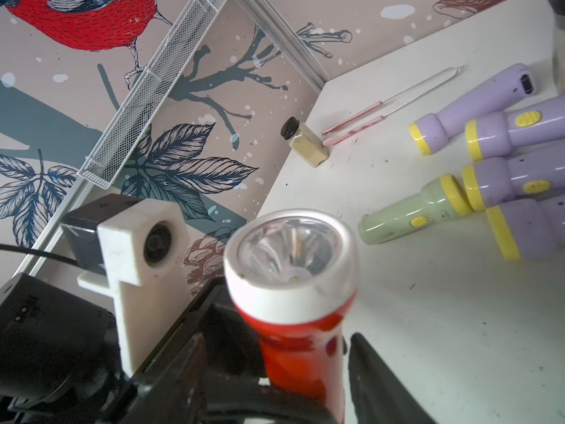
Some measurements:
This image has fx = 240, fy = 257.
What distance is the surface at column 279, row 126 from the camera at?
Answer:
0.705 metres
What distance is the surface at column 439, row 60 from the camera at?
Answer:
0.399 metres
What distance is the surface at column 343, row 96 from the camera at?
Answer:
0.579 metres
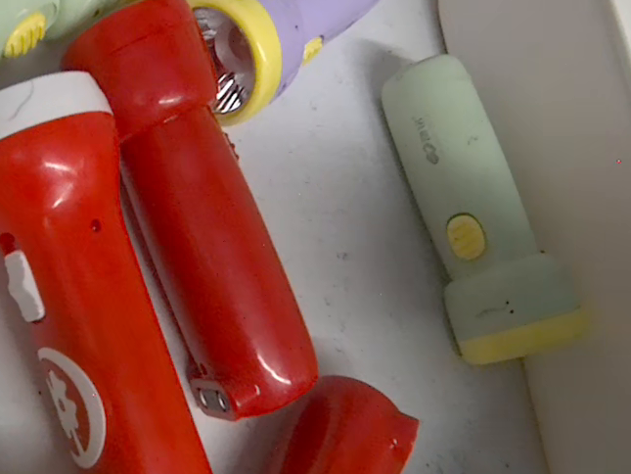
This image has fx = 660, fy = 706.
What distance is the surface at column 583, row 318 from the camera at?
Answer:
0.301 metres
What distance is the surface at column 16, row 401 from the camera at?
Answer:
0.171 metres
What distance is the surface at column 354, row 42 from the camera at?
Answer:
0.330 metres
